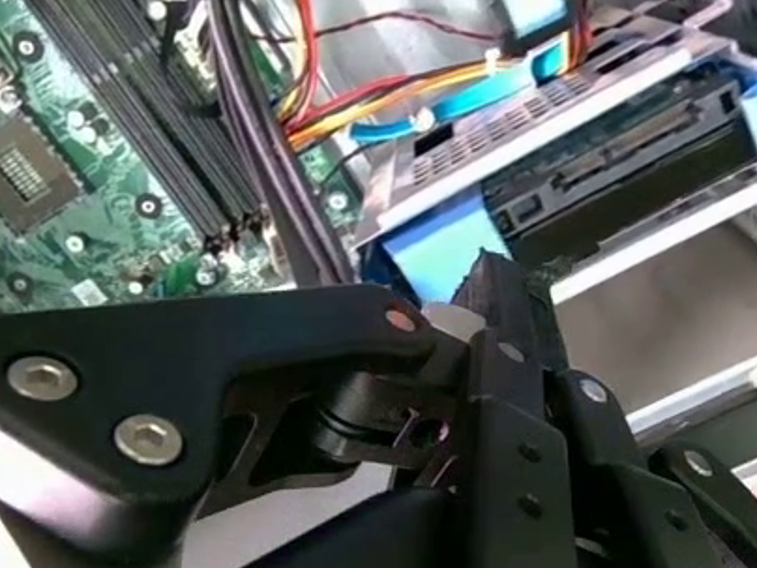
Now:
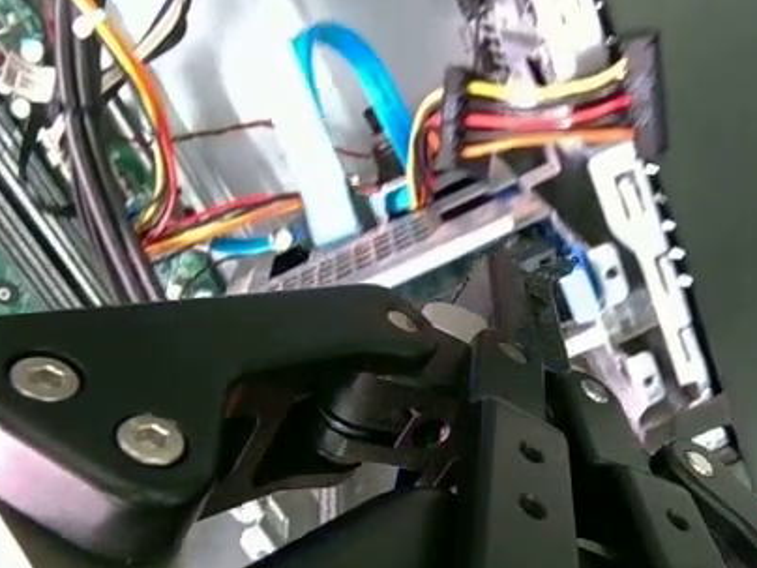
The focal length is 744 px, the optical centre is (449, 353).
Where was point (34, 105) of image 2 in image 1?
[170, 5]
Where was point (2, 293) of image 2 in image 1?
[147, 206]
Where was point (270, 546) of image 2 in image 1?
hidden
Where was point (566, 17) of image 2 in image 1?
out of view
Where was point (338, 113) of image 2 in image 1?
out of view
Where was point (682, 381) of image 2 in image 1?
out of view
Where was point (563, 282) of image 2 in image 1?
[749, 113]
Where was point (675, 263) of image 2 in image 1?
out of view
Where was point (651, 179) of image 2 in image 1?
out of view
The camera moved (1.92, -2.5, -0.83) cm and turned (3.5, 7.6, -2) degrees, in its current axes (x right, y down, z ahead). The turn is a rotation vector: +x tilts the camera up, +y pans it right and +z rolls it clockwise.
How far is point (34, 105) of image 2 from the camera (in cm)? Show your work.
Same point in image 1: (170, 5)
Lens distortion: small
Corrected for the turn = (170, 5) rotated by (-3.5, -7.6, 2) degrees = (73, 29)
Disparity in y = 29 − 105 = -76 px
Pixels from centre = 29 − 353 = -324 px
Depth = (focal length × move down − pixels from centre × move ahead) ÷ disparity = (744 × (-2.5) − (-324) × (-0.83)) ÷ (-76) = (-1860 − 268.92) ÷ (-76) = -2128.92 ÷ (-76) = 28.0 cm
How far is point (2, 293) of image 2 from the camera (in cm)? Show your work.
Same point in image 1: (147, 206)
Lens distortion: small
Corrected for the turn = (147, 206) rotated by (-3.5, -7.6, 2) degrees = (34, 232)
Disparity in y = 232 − 293 = -61 px
Pixels from centre = 232 − 353 = -121 px
Depth = (focal length × move down − pixels from centre × move ahead) ÷ disparity = (744 × (-2.5) − (-121) × (-0.83)) ÷ (-61) = (-1860 − 100.43) ÷ (-61) = -1960.43 ÷ (-61) = 32.1 cm
